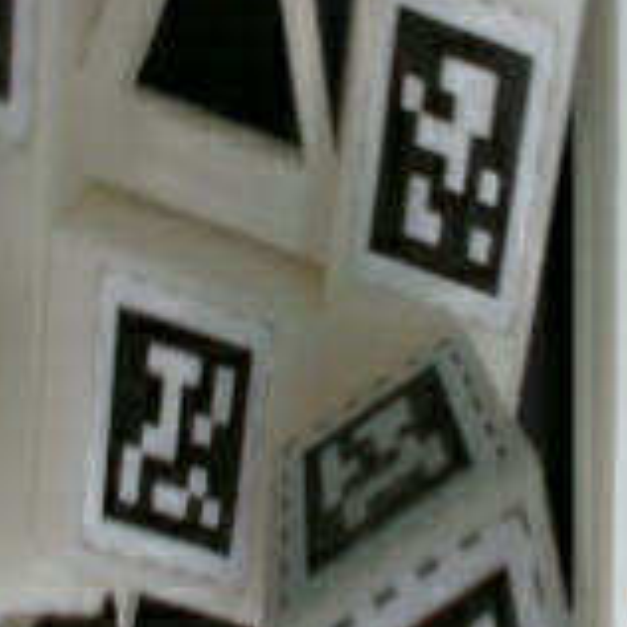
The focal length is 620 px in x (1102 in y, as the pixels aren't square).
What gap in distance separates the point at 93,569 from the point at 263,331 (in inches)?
1.39

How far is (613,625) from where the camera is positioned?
176mm

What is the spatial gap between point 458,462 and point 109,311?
5.4 centimetres

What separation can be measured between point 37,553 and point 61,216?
0.031 meters

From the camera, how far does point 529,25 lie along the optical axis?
89 mm

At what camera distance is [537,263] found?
0.310 ft

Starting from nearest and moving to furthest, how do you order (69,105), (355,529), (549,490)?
1. (355,529)
2. (69,105)
3. (549,490)

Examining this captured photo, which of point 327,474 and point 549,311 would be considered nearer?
point 327,474

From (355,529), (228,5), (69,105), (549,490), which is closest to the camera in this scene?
(355,529)

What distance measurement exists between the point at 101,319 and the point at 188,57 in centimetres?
9.5

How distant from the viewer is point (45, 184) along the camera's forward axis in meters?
0.093

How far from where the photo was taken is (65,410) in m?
0.098

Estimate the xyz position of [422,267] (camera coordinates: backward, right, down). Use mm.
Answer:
(-94, 17, -4)

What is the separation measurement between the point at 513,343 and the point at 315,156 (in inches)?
1.38

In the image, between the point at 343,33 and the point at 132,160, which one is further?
the point at 343,33

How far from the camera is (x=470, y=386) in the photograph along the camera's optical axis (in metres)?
0.082

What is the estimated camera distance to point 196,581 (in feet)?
0.335

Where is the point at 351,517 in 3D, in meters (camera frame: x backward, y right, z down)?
(-0.076, 0.005, 0.014)

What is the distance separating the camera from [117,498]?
100 mm

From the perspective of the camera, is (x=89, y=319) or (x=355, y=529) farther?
(x=89, y=319)

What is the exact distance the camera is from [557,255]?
0.622 ft

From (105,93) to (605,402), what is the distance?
14.0cm

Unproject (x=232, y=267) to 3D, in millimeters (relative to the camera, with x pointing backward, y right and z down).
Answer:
(-97, -12, -4)
